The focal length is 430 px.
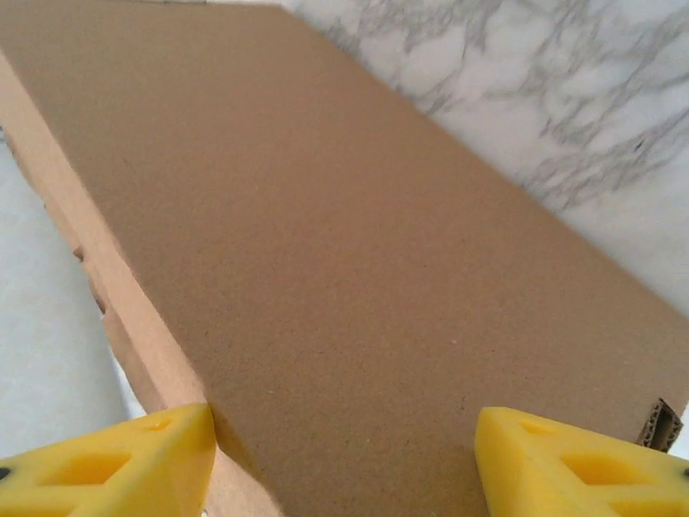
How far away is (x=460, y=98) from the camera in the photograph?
0.667 feet

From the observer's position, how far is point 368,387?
0.335 feet

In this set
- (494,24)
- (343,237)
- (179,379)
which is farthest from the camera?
(494,24)

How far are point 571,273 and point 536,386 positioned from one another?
58 millimetres

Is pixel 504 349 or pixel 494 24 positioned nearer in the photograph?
pixel 504 349

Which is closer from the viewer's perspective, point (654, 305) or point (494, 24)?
point (654, 305)

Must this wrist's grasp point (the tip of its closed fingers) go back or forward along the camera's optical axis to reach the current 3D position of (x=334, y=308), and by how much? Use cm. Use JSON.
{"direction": "forward", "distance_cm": 2.1}

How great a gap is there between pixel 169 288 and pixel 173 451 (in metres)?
0.042

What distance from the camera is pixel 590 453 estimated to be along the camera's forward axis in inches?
2.75

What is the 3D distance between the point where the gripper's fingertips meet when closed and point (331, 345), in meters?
0.021

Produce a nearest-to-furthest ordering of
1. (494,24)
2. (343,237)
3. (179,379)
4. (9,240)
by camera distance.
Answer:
1. (179,379)
2. (343,237)
3. (494,24)
4. (9,240)

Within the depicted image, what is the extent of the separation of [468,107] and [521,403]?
143mm

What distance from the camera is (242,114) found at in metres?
0.160

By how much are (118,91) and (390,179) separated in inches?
3.96

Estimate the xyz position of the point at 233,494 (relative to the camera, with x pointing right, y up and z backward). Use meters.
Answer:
(-0.026, -0.055, -0.099)

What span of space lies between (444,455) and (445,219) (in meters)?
0.085

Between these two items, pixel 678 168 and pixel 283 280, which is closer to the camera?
pixel 283 280

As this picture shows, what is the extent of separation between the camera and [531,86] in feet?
0.592

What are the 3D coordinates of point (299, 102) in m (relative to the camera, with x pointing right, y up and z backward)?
(-0.019, 0.068, -0.179)

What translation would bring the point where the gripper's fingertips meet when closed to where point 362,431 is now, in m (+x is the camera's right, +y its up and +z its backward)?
(0.003, -0.002, -0.001)

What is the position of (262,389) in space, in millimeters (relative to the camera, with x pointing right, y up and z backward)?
(-18, -28, -94)

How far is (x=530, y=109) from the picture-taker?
0.183 metres

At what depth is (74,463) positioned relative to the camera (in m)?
0.069

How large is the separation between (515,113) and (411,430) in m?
0.150

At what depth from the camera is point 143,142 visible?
5.22 inches

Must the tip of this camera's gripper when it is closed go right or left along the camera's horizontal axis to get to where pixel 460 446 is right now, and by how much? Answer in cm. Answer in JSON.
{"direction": "right", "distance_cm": 2.7}

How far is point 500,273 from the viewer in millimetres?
144
